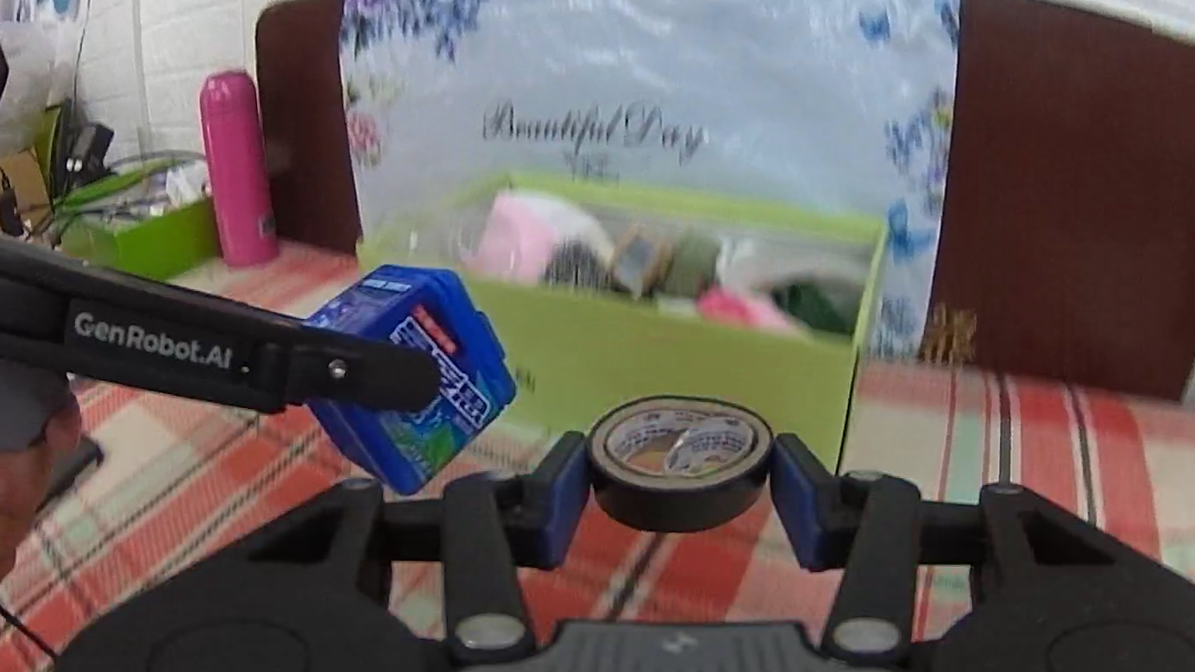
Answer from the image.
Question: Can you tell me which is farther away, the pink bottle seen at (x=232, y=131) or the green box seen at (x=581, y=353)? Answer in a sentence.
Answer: Of the pair the pink bottle seen at (x=232, y=131) and the green box seen at (x=581, y=353), the one farther out is the pink bottle.

